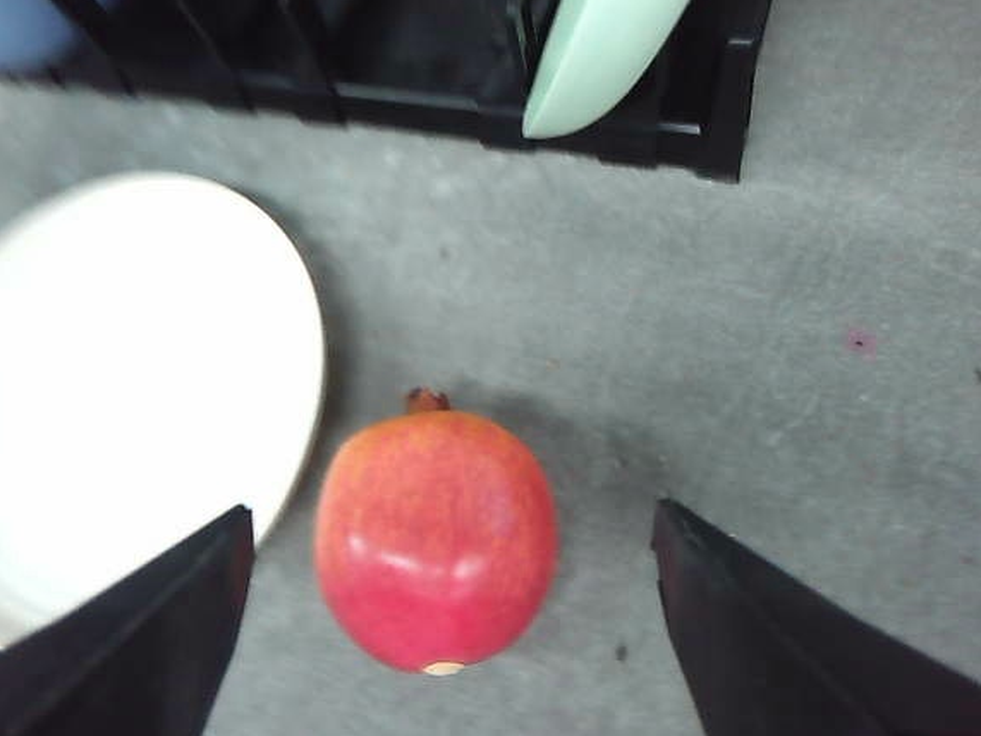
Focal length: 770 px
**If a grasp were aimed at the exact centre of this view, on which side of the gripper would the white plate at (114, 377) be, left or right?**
left

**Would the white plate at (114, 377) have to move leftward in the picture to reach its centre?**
no

